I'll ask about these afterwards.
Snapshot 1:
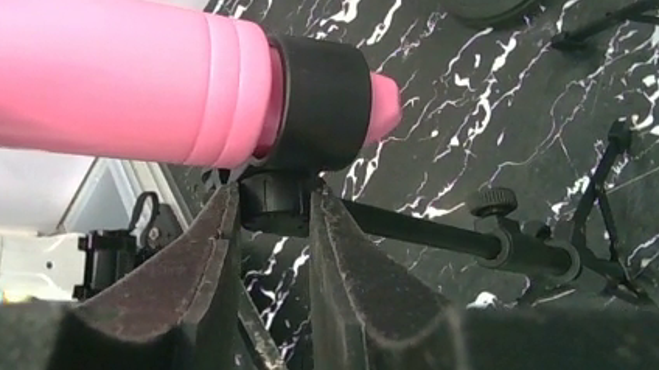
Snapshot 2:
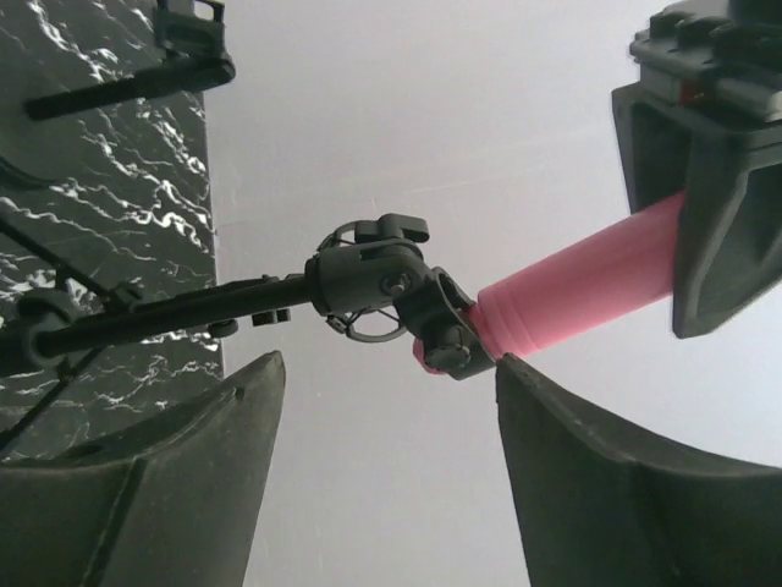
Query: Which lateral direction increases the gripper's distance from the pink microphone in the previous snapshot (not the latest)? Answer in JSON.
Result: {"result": "right"}
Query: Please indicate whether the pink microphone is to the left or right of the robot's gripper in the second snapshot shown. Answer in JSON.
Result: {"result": "right"}
